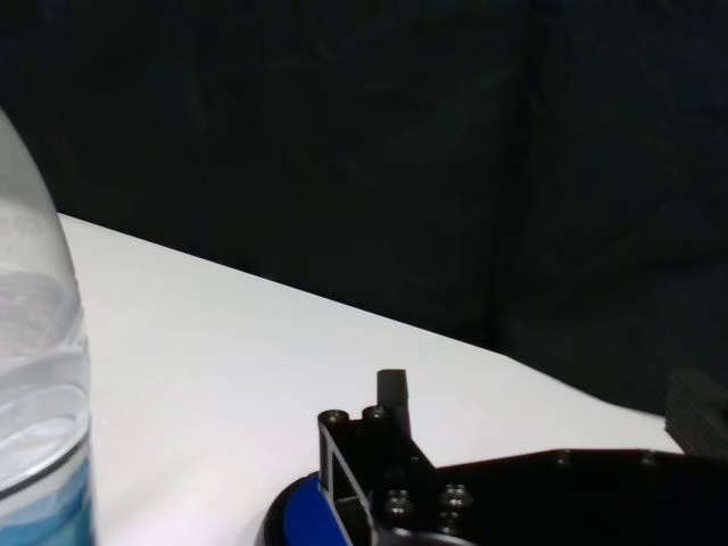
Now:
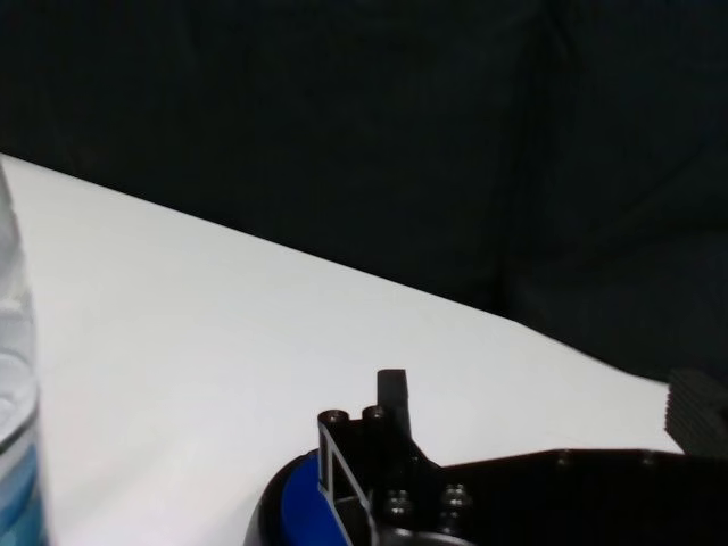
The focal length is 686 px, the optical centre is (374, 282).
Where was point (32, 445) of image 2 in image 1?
[86, 458]
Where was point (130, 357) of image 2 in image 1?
[146, 391]
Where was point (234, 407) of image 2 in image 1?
[241, 437]
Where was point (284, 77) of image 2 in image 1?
[288, 133]
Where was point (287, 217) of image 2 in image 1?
[290, 260]
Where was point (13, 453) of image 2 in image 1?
[73, 463]
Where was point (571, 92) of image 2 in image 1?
[547, 147]
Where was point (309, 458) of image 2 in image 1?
[309, 480]
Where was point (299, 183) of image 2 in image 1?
[302, 228]
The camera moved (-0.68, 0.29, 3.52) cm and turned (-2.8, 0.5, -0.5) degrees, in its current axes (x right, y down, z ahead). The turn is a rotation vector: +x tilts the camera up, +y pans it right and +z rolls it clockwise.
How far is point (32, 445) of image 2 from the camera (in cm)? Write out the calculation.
In image 1: (86, 458)
Lens distortion: small
With the camera's turn undone = (86, 458) rotated by (2.8, -0.5, 0.5) degrees = (81, 421)
Shift in x = 81 − 32 = 49 px
Pixels from centre = 81 − 374 = -293 px
Depth = (focal length × move right − pixels from centre × move ahead) / shift = (686 × (-0.68) − (-293) × 3.52) / 49 = (-466.48 − (-1031.36)) / 49 = 564.88 / 49 = 11.5 cm
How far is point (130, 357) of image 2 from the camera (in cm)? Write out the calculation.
In image 1: (146, 391)
Lens distortion: small
With the camera's turn undone = (146, 391) rotated by (2.8, -0.5, 0.5) degrees = (140, 355)
Shift in x = 140 − 130 = 10 px
Pixels from centre = 140 − 374 = -234 px
Depth = (focal length × move right − pixels from centre × move ahead) / shift = (686 × (-0.68) − (-234) × 3.52) / 10 = (-466.48 − (-823.68)) / 10 = 357.2 / 10 = 35.7 cm
